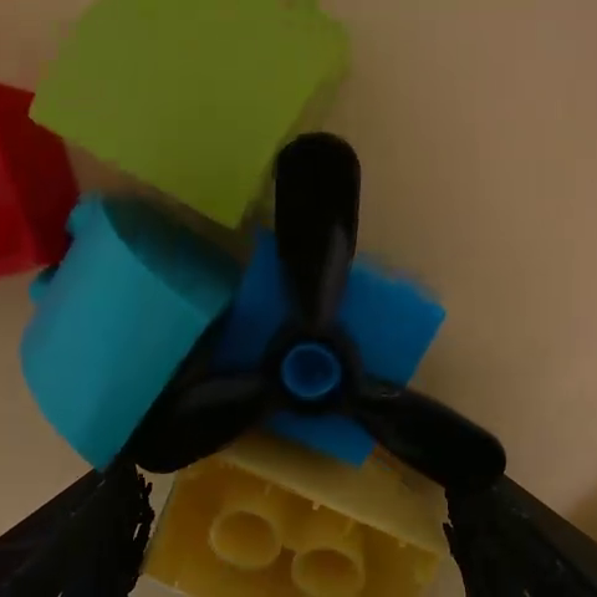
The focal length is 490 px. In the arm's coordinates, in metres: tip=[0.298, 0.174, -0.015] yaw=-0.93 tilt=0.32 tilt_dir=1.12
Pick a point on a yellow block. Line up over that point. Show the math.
Yellow block: at (285, 510)
Going straight down, the gripper lands at: (290, 479)
Offset right in the picture ~ 0.001 m
Offset up in the picture ~ 0.001 m
Picture right, in the arm's axes = (cos(yaw), sin(yaw)) = (cos(-0.93), sin(-0.93)) = (0.598, -0.802)
Picture up, in the arm's axes = (-sin(yaw), cos(yaw)) = (0.802, 0.598)
Move = offset right * picture right + offset up * picture up = 0.001 * (0.598, -0.802) + 0.001 * (0.802, 0.598) = (0.001, 0.000) m
Goal = tip + move = (0.298, 0.174) + (0.001, 0.000) = (0.299, 0.174) m
Length of the move = sqrt(0.001**2 + 0.000**2) = 0.001 m
Already lined up (within 0.02 m)? 0.001 < 0.02, so yes
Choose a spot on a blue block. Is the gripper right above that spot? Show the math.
Blue block: at (396, 322)
Going straight down, the gripper lands at: (290, 479)
Offset right in the picture ~ 0.019 m
Offset up in the picture ~ 0.033 m
Picture right, in the arm's axes = (cos(yaw), sin(yaw)) = (cos(-0.93), sin(-0.93)) = (0.598, -0.802)
Picture up, in the arm's axes = (-sin(yaw), cos(yaw)) = (0.802, 0.598)
Move = offset right * picture right + offset up * picture up = 0.019 * (0.598, -0.802) + 0.033 * (0.802, 0.598) = (0.038, 0.004) m
Goal = tip + move = (0.298, 0.174) + (0.038, 0.004) = (0.336, 0.178) m
Length of the move = sqrt(0.038**2 + 0.004**2) = 0.038 m
Lined up (within 0.02 m)? 0.038 >= 0.02, so no
